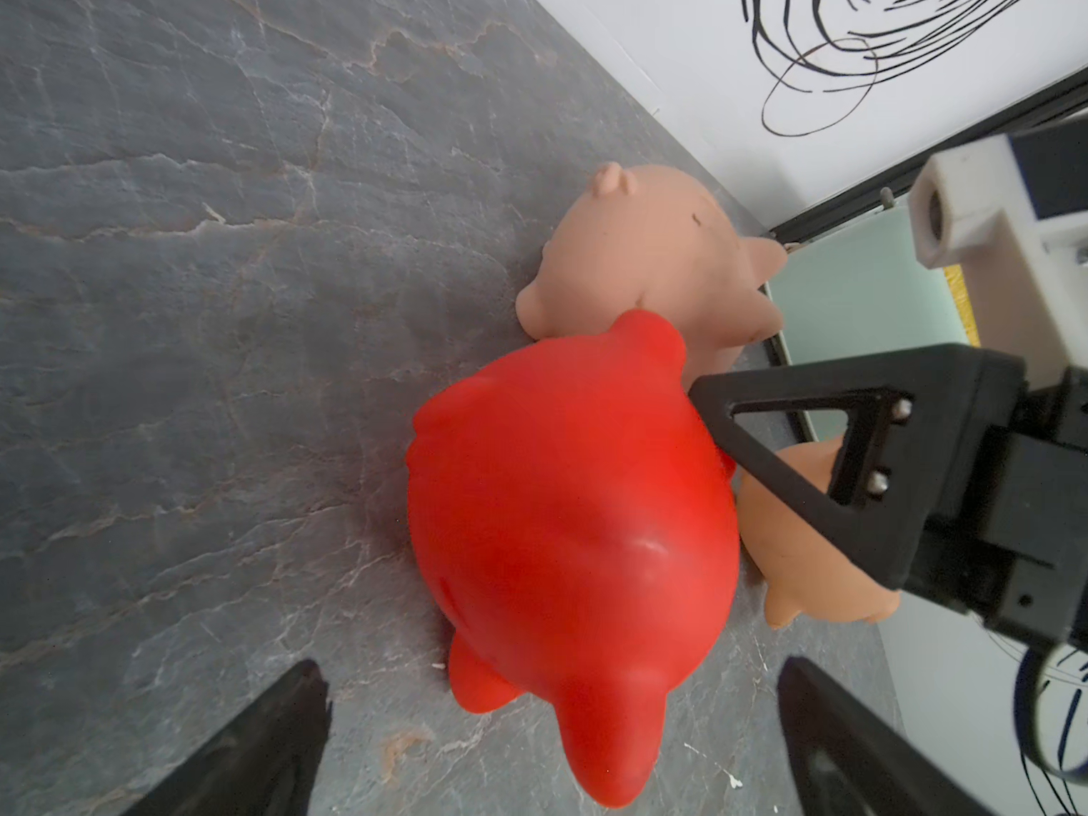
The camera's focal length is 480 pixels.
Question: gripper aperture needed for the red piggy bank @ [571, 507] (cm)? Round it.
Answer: 9 cm

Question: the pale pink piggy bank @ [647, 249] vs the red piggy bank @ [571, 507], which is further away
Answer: the pale pink piggy bank

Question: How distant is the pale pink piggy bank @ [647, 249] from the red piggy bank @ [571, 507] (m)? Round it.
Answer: 0.13 m

